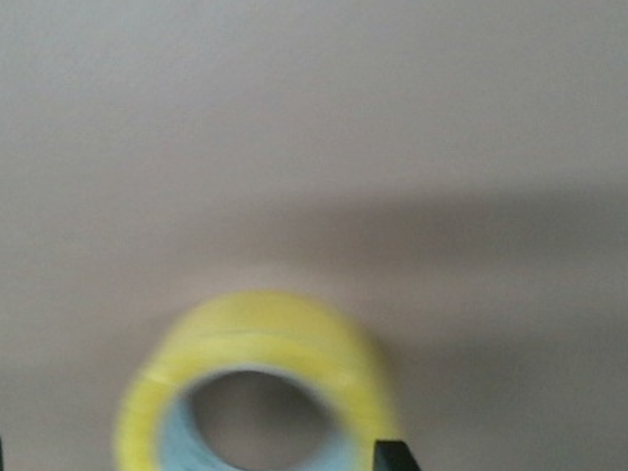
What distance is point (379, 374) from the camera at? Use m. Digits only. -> 0.296
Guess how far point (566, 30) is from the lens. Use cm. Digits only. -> 26.5
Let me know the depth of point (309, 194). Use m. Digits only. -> 0.281
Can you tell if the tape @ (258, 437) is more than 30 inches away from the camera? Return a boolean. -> False
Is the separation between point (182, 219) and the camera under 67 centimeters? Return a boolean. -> True
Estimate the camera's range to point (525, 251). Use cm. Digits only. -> 28.3
